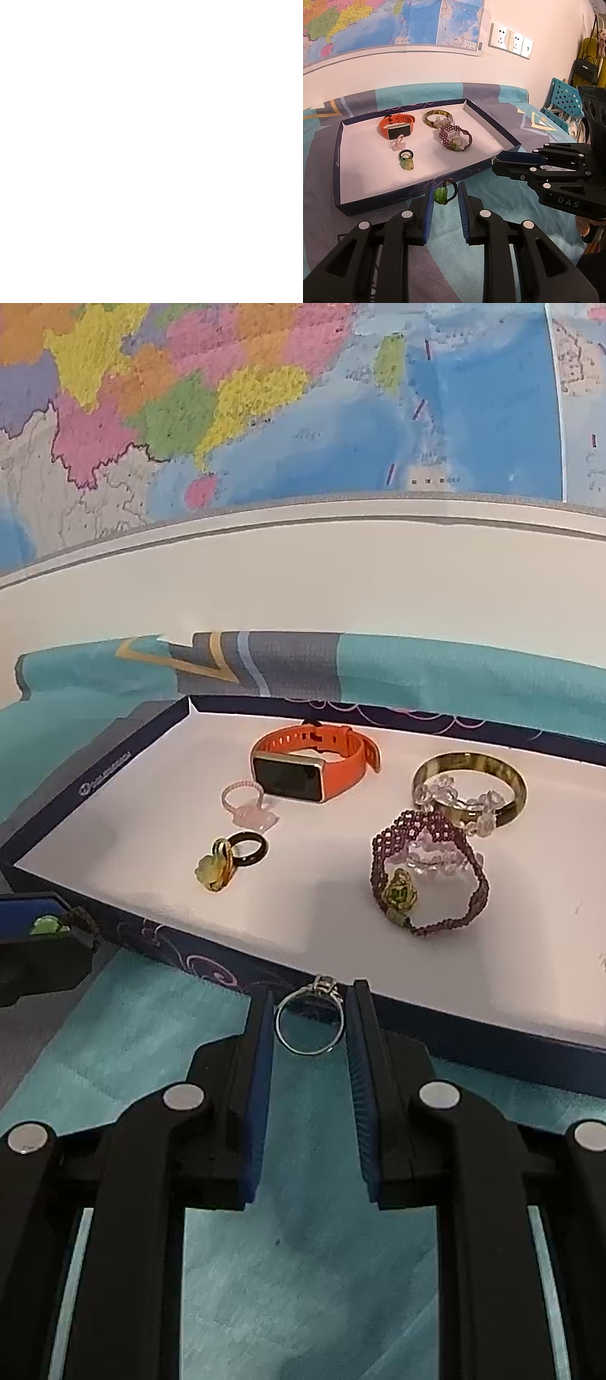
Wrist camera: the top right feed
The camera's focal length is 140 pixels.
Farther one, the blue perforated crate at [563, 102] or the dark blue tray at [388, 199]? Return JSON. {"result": "blue perforated crate"}
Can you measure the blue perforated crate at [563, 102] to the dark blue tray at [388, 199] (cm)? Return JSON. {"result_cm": 96.6}
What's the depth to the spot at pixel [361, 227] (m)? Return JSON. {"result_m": 0.059}
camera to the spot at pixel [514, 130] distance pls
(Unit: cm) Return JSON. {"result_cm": 32.6}
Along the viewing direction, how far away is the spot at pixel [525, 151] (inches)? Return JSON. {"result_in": 11.2}
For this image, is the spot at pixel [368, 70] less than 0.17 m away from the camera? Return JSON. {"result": false}
